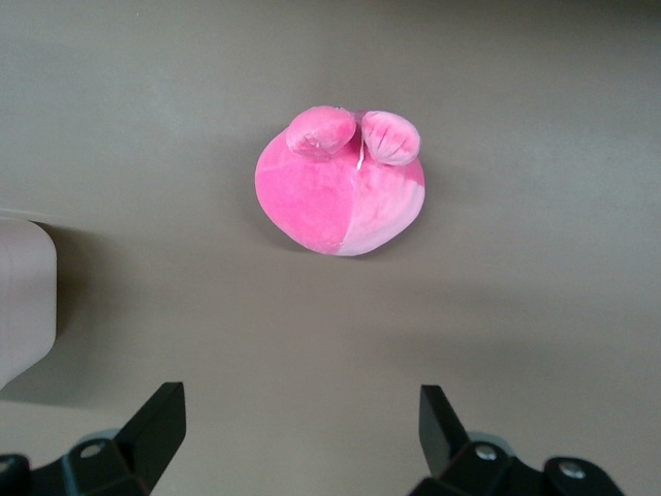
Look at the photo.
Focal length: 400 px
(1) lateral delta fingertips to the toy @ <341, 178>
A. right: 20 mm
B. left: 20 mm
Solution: A
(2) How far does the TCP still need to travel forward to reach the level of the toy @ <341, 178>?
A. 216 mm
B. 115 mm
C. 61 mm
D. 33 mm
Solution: A
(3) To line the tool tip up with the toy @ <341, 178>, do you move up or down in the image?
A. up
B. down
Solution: A
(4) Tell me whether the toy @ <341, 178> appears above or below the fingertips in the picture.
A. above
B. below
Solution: A
